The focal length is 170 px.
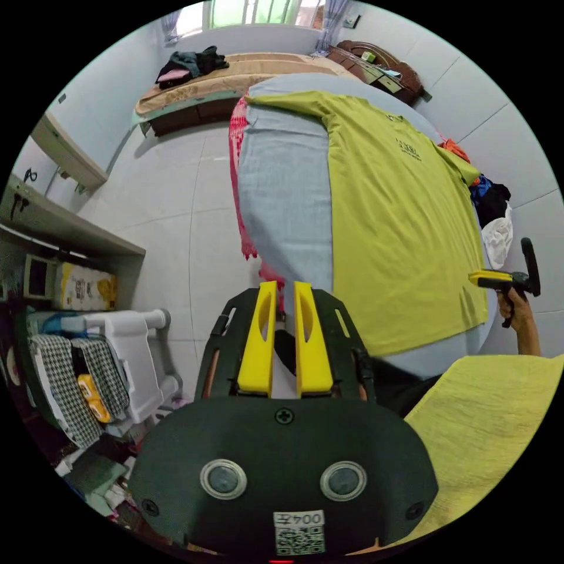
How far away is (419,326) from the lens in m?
0.28

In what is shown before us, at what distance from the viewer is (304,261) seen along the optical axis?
0.870ft

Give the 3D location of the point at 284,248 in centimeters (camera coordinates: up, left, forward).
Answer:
(6.3, 0.3, 26.3)

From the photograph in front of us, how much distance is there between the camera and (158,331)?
1.05m

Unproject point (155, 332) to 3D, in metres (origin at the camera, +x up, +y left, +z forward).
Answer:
(-0.355, 1.033, 1.045)

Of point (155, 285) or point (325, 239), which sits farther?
point (155, 285)

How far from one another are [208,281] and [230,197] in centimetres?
66.6

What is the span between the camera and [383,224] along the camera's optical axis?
0.29m

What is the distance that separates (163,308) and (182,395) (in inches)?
29.68

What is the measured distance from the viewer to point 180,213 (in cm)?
107.5

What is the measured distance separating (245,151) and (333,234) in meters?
0.25

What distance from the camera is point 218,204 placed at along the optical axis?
3.664 feet

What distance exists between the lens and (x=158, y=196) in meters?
1.04

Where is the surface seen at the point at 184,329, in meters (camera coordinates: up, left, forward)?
(-0.311, 0.751, 1.078)

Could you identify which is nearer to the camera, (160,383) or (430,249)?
(430,249)

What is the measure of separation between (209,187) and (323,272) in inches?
52.37

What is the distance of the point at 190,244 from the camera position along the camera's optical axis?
109.1 cm

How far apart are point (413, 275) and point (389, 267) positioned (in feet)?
0.25

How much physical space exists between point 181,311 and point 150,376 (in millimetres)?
520

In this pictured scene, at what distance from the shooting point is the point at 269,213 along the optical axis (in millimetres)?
264

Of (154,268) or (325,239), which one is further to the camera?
(154,268)
